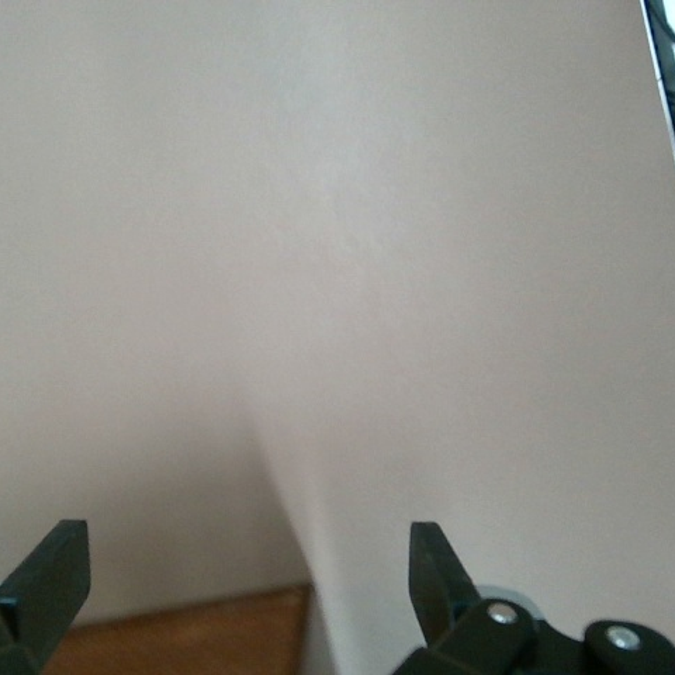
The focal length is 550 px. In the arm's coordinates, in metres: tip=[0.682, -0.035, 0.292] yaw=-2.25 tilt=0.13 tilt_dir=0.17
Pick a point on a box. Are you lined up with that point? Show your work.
Box: at (251, 543)
Going straight down, the gripper lands at: (306, 415)
Error right in the picture ≈ -0.049 m
Error up in the picture ≈ -0.111 m
Picture right, in the arm's axes = (cos(yaw), sin(yaw)) = (cos(-2.25), sin(-2.25)) = (-0.628, -0.778)
Picture up, in the arm's axes = (-sin(yaw), cos(yaw)) = (0.778, -0.628)
Move = error right × picture right + error up × picture up = -0.049 × (-0.628, -0.778) + (-0.111) × (0.778, -0.628) = (-0.056, 0.108) m
Target = tip + move = (0.682, -0.035) + (-0.056, 0.108) = (0.626, 0.073) m
Distance to move = √((-0.056)² + 0.108²) = 0.122 m
Lined up (within 0.02 m)? 0.122 ≥ 0.02, so no
